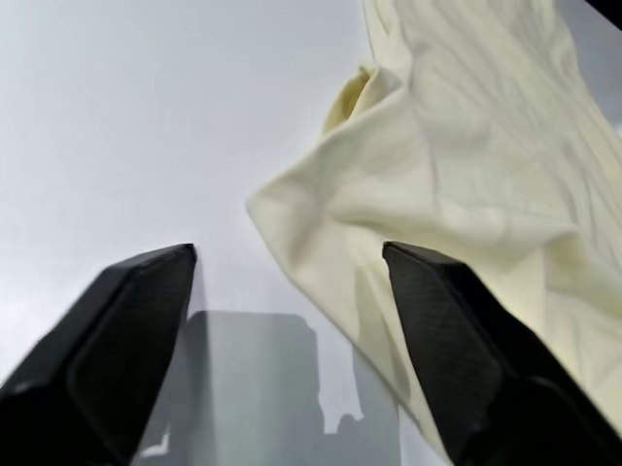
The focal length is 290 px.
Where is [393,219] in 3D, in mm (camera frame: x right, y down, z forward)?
(36, -12, 129)

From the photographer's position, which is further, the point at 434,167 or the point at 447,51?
the point at 447,51

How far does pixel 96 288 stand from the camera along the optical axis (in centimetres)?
6.4

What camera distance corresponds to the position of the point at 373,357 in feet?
0.395

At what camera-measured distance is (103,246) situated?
9.7 centimetres

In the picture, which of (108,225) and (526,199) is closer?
(108,225)

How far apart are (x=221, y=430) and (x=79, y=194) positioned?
0.296ft

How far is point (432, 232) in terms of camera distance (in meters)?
0.135

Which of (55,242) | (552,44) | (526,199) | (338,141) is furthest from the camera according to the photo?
(552,44)

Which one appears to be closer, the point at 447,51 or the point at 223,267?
the point at 223,267

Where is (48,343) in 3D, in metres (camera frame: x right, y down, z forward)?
(-0.049, 0.018, 0.054)

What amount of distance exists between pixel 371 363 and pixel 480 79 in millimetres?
226

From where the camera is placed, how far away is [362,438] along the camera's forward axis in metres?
0.111

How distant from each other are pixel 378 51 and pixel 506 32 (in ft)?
0.630

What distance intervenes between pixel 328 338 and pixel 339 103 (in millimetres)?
114

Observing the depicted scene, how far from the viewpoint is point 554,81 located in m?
0.286

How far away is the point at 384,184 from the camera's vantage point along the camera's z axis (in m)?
0.130

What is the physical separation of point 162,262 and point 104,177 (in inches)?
2.00

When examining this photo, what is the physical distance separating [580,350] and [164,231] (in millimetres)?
206

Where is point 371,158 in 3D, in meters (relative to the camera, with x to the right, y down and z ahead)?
(0.027, -0.039, 0.131)

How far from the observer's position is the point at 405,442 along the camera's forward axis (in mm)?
117

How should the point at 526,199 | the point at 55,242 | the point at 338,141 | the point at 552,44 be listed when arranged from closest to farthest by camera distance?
the point at 55,242 → the point at 338,141 → the point at 526,199 → the point at 552,44

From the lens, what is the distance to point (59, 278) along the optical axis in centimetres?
9.0
